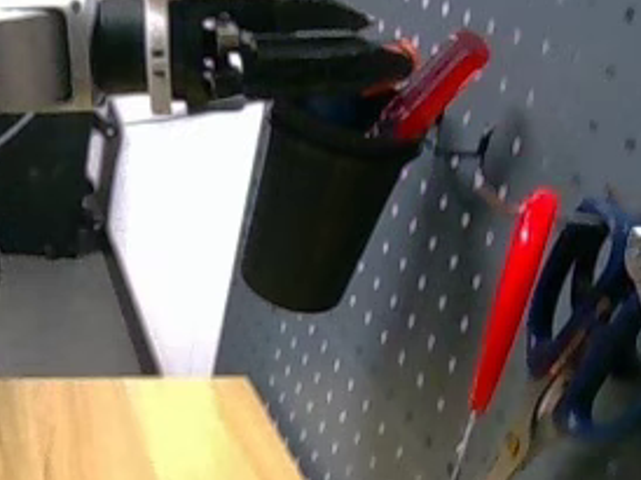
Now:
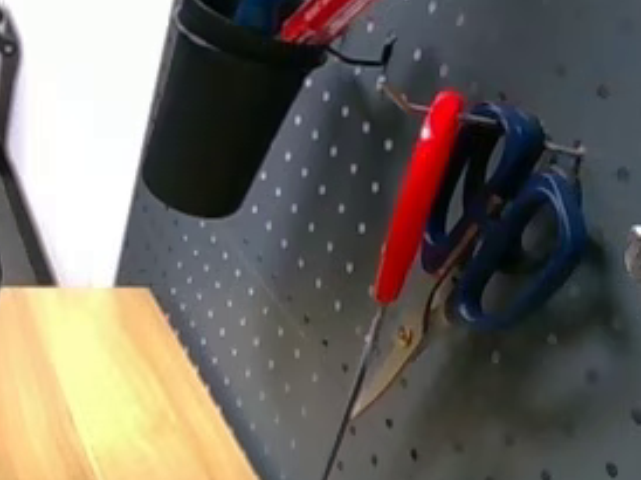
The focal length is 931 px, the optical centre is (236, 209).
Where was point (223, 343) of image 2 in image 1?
[323, 438]
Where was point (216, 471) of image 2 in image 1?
out of view
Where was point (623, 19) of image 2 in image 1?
out of view
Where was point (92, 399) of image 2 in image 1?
out of view
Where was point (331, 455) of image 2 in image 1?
out of view
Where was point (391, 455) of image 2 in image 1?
out of view
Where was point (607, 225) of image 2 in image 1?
out of view
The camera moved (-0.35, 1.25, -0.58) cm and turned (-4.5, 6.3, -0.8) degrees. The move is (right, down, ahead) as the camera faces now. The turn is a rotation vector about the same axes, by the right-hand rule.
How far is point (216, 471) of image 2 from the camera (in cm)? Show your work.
Match in image 1: out of view, so can't triangulate
Estimated depth ≈ 57.4 cm
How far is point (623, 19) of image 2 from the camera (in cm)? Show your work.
Match in image 1: out of view, so can't triangulate
Estimated depth ≈ 34.0 cm
